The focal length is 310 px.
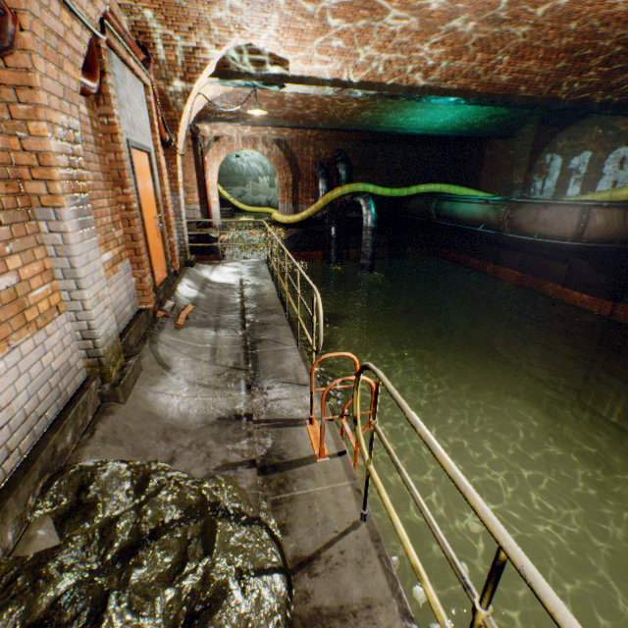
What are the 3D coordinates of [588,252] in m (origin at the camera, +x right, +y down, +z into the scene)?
(9.85, -2.20, 11.28)

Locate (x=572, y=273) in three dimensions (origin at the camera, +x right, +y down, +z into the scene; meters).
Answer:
(8.41, -1.33, 10.22)

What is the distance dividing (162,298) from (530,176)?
16063mm

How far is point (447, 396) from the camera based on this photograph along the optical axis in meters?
12.3

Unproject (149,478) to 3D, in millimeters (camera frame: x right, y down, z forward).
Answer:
(-1236, 1236, 2361)

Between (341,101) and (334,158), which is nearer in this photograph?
(341,101)

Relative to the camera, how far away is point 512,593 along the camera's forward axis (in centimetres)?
632

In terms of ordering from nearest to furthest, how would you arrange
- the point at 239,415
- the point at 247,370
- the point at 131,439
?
the point at 131,439
the point at 239,415
the point at 247,370

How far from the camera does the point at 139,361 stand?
136 inches

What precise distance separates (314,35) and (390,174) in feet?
43.4

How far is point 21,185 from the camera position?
7.22ft

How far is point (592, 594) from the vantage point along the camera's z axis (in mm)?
6391

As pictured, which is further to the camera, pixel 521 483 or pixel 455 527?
pixel 521 483

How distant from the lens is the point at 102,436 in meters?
2.57

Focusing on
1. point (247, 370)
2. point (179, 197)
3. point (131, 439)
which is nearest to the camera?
point (131, 439)

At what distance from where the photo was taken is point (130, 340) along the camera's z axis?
12.3 ft

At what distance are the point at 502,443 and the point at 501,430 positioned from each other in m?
0.62

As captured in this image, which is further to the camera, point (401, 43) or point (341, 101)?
point (341, 101)

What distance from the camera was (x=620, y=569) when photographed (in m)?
6.76

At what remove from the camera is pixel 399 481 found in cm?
877

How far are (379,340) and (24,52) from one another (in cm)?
1560

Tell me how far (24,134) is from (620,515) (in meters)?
12.6

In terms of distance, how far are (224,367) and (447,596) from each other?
21.7ft
